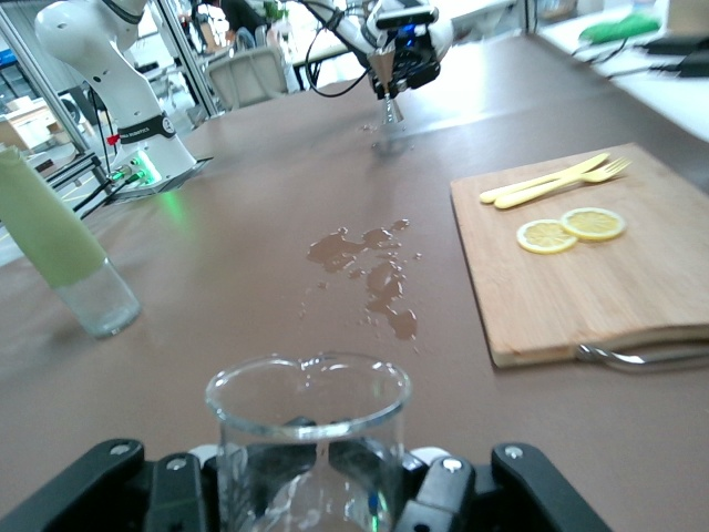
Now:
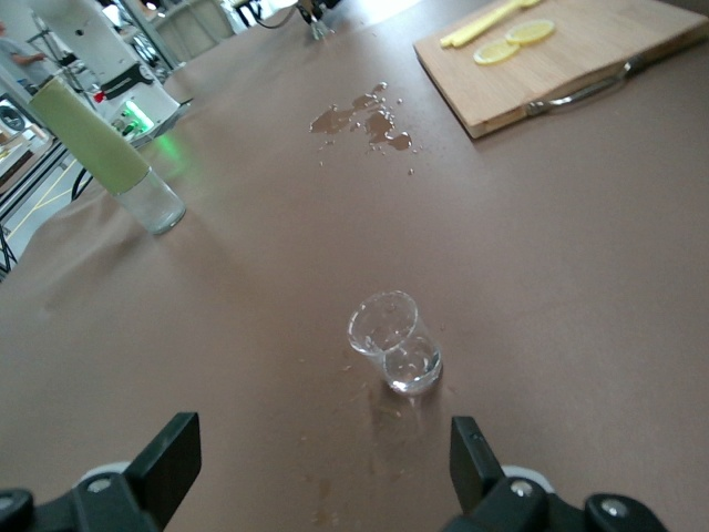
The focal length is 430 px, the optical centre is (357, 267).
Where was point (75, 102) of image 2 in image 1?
[29, 179]
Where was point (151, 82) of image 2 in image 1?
[171, 136]
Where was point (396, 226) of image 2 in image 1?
hidden
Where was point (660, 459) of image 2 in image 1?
out of view
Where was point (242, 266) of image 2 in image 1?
[155, 449]
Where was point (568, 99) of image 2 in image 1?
[639, 358]
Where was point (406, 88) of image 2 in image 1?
[429, 238]
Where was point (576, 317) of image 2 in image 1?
out of view
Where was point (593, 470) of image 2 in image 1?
out of view
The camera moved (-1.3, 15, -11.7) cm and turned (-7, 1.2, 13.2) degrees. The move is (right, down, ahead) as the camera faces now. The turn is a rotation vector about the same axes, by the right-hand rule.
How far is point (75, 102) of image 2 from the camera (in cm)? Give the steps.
In image 1: (29, 179)
Lens distortion: small
With the camera's turn undone = (29, 179) rotated by (7, -1.2, -13.2) degrees = (-11, 204)
Shift in y = 204 - 102 = 102 px
Pixels from centre = 204 - 267 = -63 px
Depth = (focal length * move down - pixels from centre * move ahead) / shift = (430 * 15 - (-63) * (-11.7)) / 102 = (6450 - 737.1) / 102 = 5712.9 / 102 = 56.0 cm
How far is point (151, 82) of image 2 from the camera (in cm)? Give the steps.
In image 1: (171, 136)
Lens distortion: small
With the camera's turn undone = (171, 136) rotated by (7, -1.2, -13.2) degrees = (120, 125)
Shift in y = 125 - 82 = 43 px
Pixels from centre = 125 - 267 = -142 px
Depth = (focal length * move down - pixels from centre * move ahead) / shift = (430 * 15 - (-142) * (-11.7)) / 43 = (6450 - 1661.4) / 43 = 4788.6 / 43 = 111.4 cm
